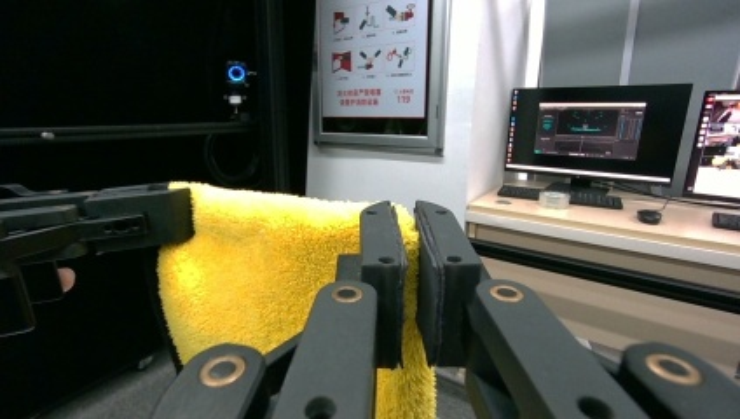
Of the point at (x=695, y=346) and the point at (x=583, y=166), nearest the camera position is the point at (x=695, y=346).
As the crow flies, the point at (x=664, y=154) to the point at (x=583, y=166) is 0.26 m.
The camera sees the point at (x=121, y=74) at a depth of 1.17 m.
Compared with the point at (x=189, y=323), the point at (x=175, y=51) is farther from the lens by 1.12 m.
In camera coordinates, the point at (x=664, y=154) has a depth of 1.35 m.
